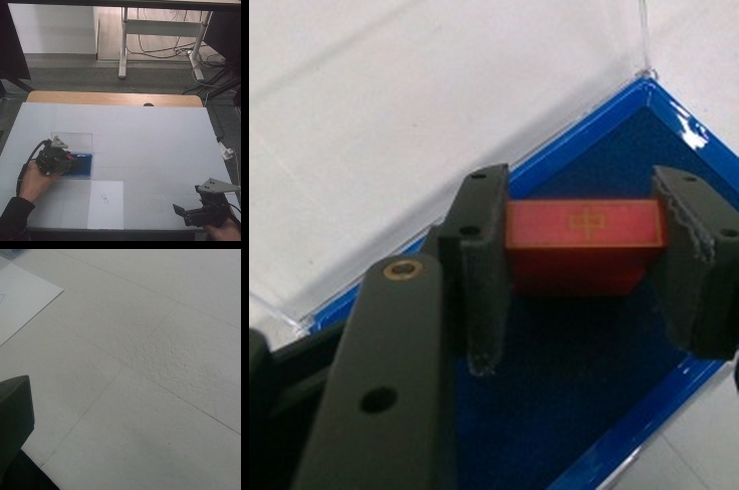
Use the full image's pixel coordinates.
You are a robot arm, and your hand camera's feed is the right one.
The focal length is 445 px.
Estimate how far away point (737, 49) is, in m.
0.174
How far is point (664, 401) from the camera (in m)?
0.117
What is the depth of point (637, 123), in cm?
14.6
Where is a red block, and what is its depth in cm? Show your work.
Location: (584, 244)
Edge pixels: (507, 247), (664, 247)
Apparent size = 664 - 507 = 157 px
Actual size ≈ 3.1 cm
Distance from the camera = focal length * actual size / apparent size = 445 * 3.1 / 157 = 8.8 cm
